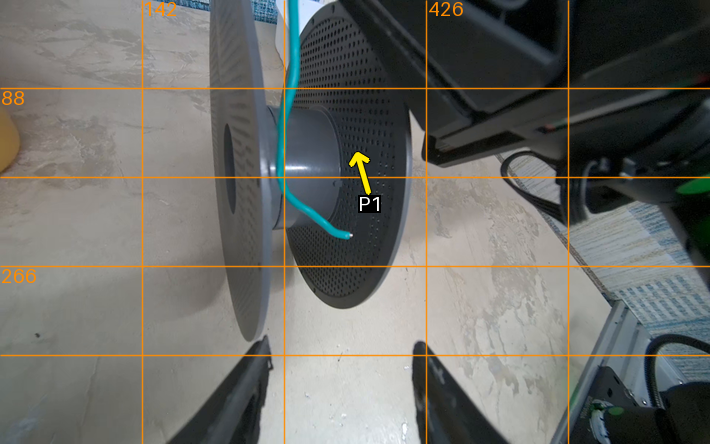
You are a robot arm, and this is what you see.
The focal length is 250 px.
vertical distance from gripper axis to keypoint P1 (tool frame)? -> Up: 5.5 cm.
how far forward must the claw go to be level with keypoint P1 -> 7.1 cm.
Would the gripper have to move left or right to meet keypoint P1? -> Right.
